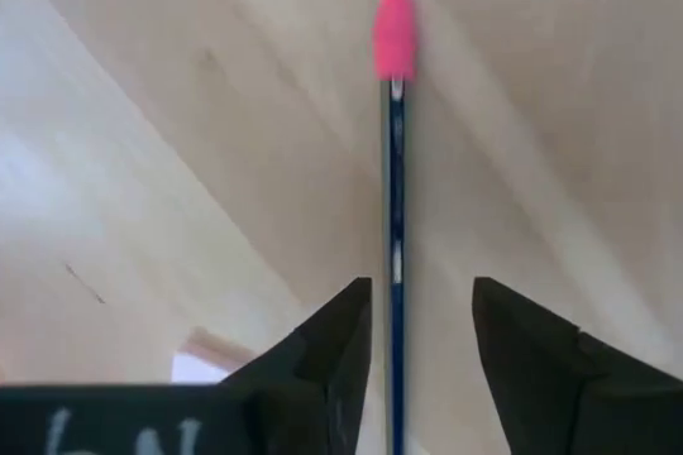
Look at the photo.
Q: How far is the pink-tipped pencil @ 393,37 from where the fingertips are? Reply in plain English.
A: Approximately 70 mm.
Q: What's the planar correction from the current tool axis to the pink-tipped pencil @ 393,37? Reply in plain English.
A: It's 9 mm to the left and 65 mm up in the gripper's frame.
